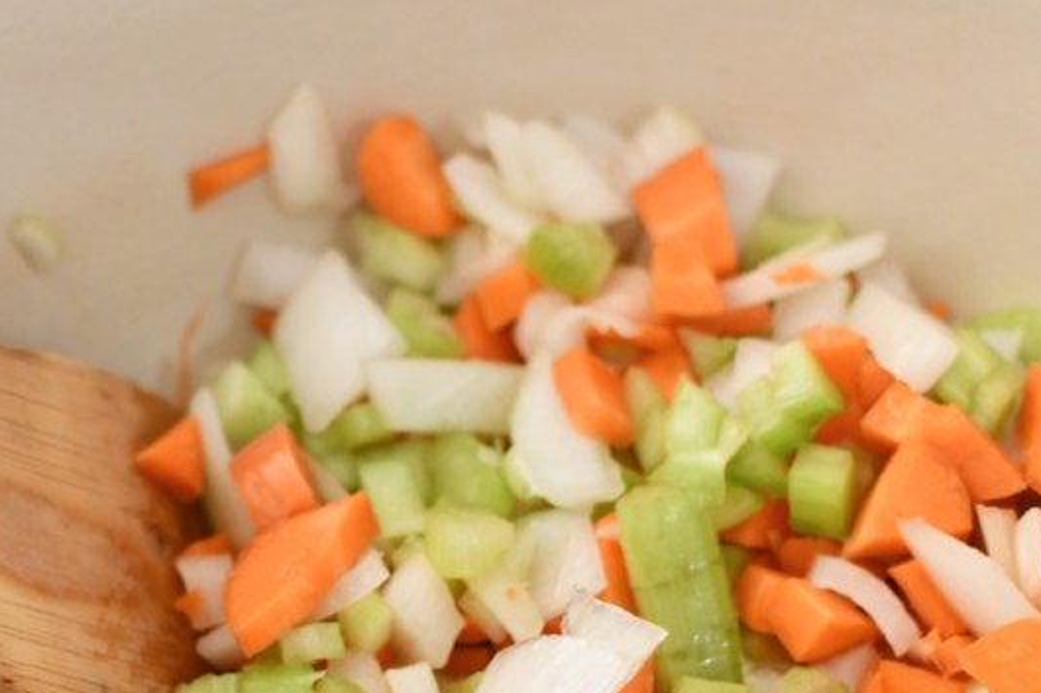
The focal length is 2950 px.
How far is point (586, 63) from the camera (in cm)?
46.6
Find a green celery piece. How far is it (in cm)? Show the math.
Pixel: (680, 584)
Edge pixels: (647, 487), (712, 680)
Apparent size = sqrt((712 - 647)^2 + (680 - 487)^2) = 204 px
Real size ≈ 3.0 cm
Distance = focal length * real size / apparent size = 2950 * 3.0 / 204 = 43.4 cm
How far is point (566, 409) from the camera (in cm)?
45.6
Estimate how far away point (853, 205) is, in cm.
46.9
